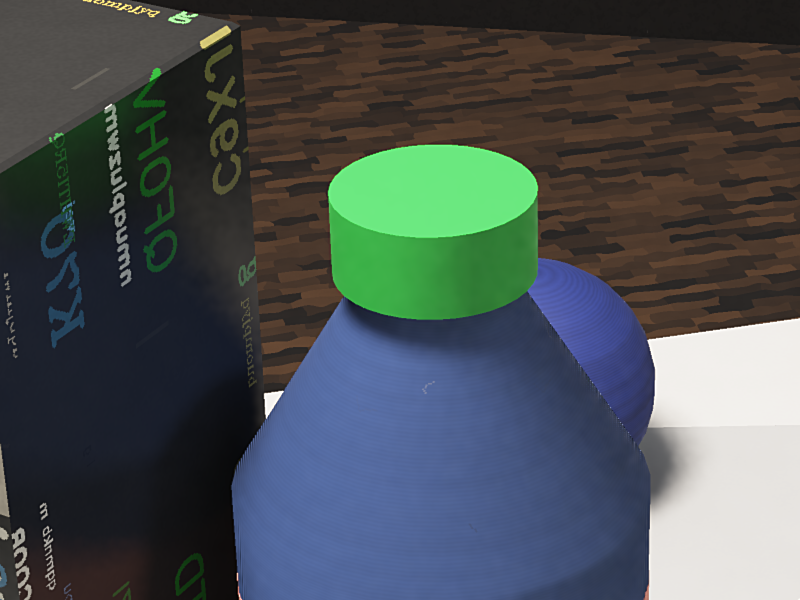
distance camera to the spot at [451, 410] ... 36.2 cm
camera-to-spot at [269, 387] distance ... 236.0 cm
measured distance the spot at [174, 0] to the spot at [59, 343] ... 284.6 cm
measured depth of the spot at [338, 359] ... 36.9 cm
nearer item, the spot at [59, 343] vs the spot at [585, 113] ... the spot at [59, 343]
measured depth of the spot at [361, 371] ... 36.6 cm
